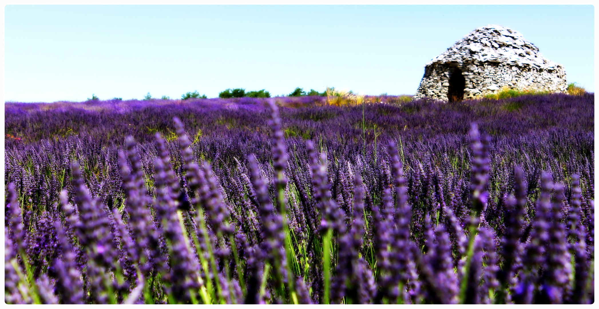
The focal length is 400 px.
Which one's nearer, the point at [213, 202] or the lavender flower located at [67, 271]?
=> The lavender flower located at [67, 271]
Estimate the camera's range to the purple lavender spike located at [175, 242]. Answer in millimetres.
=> 324 mm
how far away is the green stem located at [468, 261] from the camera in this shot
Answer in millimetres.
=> 370 mm
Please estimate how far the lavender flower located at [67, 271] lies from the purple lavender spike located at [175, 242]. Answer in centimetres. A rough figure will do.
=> 9 cm
